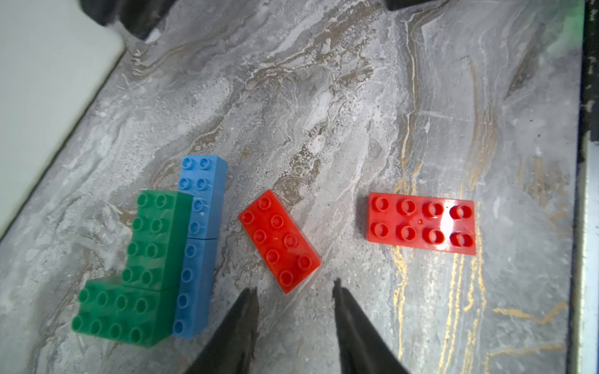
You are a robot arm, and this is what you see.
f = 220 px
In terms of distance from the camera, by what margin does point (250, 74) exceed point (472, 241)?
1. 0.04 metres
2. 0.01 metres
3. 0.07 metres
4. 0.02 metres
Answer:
3
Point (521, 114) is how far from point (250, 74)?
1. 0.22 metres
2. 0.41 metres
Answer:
1
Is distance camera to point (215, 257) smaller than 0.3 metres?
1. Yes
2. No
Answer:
1
